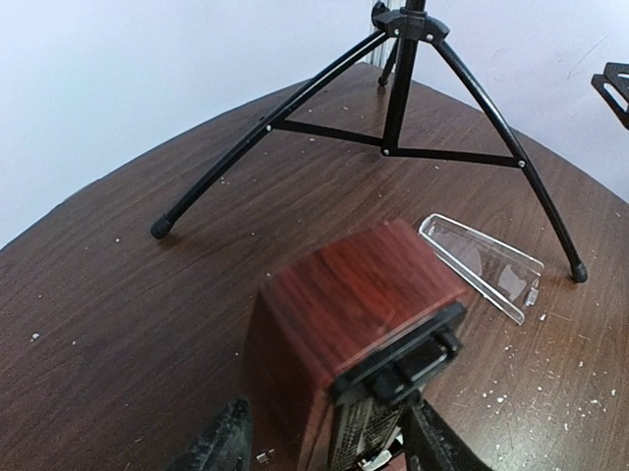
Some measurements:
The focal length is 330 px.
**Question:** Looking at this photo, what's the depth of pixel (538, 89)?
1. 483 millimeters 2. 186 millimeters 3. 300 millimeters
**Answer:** 1. 483 millimeters

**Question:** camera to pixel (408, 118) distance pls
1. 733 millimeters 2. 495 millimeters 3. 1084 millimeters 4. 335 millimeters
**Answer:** 2. 495 millimeters

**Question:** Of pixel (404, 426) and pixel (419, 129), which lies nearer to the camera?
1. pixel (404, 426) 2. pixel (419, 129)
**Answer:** 1. pixel (404, 426)

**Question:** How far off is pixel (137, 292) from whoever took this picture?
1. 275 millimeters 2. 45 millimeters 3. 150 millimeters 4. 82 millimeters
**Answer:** 1. 275 millimeters

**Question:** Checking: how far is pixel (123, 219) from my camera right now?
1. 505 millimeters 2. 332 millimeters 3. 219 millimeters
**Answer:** 2. 332 millimeters

